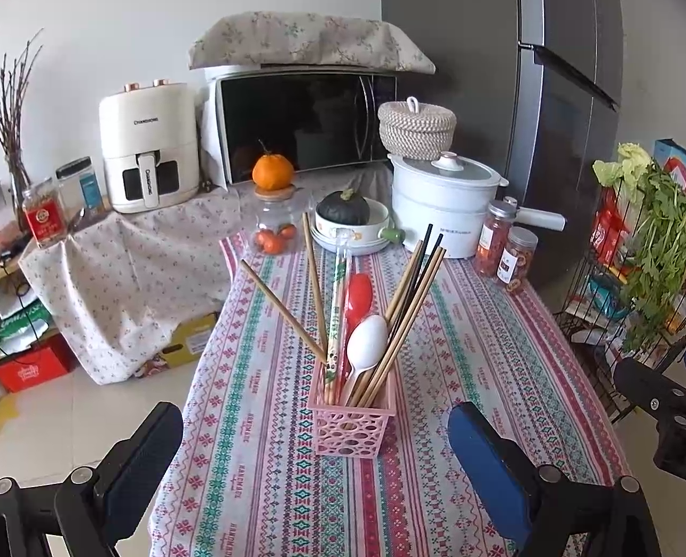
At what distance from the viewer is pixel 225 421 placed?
1.154 ft

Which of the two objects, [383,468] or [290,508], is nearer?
[290,508]

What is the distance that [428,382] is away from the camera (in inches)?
16.38

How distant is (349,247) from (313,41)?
47.0cm

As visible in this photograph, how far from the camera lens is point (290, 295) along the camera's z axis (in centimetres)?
56.0

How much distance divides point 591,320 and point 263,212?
74.7cm

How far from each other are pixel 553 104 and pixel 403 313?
77.4 cm

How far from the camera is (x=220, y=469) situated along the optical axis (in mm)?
297

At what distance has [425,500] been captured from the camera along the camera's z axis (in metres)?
0.28

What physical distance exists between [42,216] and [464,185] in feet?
2.90

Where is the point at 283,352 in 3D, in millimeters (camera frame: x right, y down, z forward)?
(-84, 106, 454)

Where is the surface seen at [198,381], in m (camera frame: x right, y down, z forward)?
(-0.195, 0.138, 0.398)

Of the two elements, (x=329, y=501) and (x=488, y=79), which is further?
(x=488, y=79)

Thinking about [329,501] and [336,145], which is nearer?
[329,501]

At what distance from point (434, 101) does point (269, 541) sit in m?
1.09

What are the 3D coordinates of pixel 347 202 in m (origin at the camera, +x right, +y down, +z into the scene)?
(0.011, -0.152, 0.643)

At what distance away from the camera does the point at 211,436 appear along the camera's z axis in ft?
1.09

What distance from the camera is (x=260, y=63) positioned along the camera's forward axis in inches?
22.15

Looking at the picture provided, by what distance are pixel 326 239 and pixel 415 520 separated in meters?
0.52

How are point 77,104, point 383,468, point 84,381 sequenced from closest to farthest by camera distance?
point 383,468 → point 77,104 → point 84,381

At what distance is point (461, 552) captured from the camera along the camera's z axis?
21.9cm

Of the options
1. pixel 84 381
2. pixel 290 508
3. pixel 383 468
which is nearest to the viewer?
pixel 290 508

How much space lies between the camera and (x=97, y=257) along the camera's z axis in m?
0.60
